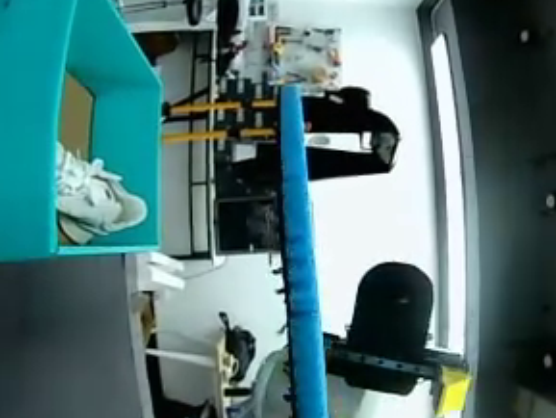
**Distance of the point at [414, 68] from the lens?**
11.3 feet

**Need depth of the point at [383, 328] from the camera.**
1.0 feet

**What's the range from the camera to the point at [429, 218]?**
10.7 feet

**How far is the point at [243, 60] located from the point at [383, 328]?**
10.7 feet

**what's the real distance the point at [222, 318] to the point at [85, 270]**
8.0 feet

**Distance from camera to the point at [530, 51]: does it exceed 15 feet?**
No

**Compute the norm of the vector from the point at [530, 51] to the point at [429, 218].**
5.8 feet

